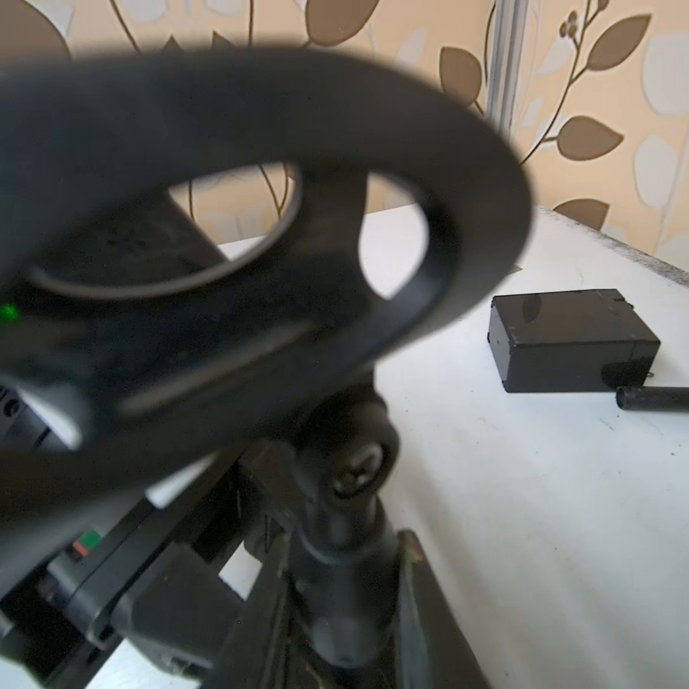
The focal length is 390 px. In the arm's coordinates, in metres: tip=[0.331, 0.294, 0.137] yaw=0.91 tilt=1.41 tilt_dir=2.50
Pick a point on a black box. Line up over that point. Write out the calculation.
Black box: at (566, 340)
Spot straight below the gripper: (338, 557)
Gap right in the picture ≈ 0.157 m
Gap up in the picture ≈ 0.179 m
Picture right, in the arm's axes = (cos(yaw), sin(yaw)) = (cos(0.91), sin(0.91)) = (0.614, 0.790)
Picture up, in the arm's axes = (-sin(yaw), cos(yaw)) = (-0.790, 0.614)
Move = gap right × picture right + gap up × picture up = 0.157 × (0.614, 0.790) + 0.179 × (-0.790, 0.614) = (-0.045, 0.234) m
New position = tip + move = (0.331, 0.294) + (-0.045, 0.234) = (0.286, 0.528) m
Length of the move = √((-0.045)² + 0.234²) = 0.238 m
Lined up already (within 0.02 m)? 0.238 ≥ 0.02, so no
